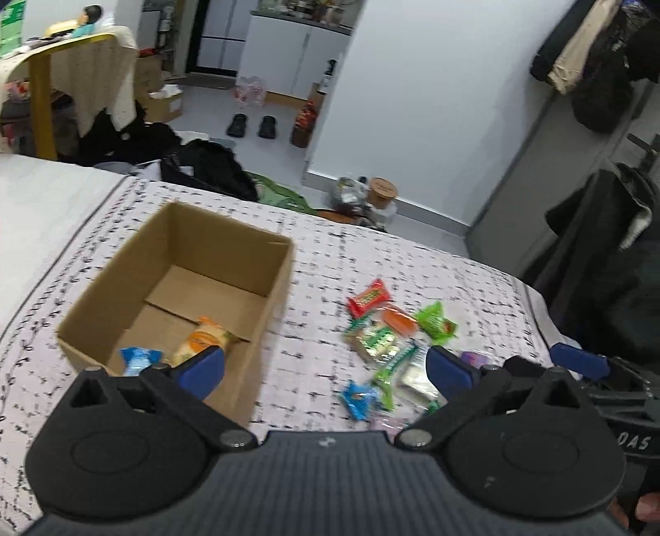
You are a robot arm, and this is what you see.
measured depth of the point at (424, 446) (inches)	2.2
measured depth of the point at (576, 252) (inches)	16.5
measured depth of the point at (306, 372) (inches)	13.0
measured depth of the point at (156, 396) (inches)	2.9
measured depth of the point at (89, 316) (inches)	8.3
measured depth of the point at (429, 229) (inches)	61.4
